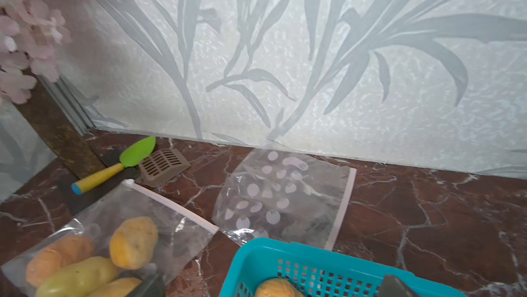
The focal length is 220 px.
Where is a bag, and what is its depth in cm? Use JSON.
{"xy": [285, 194], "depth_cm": 44.3}
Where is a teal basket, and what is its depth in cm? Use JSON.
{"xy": [337, 280], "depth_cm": 26.8}
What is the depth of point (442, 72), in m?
0.384
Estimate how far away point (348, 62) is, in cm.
41.1
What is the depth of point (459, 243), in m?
0.365
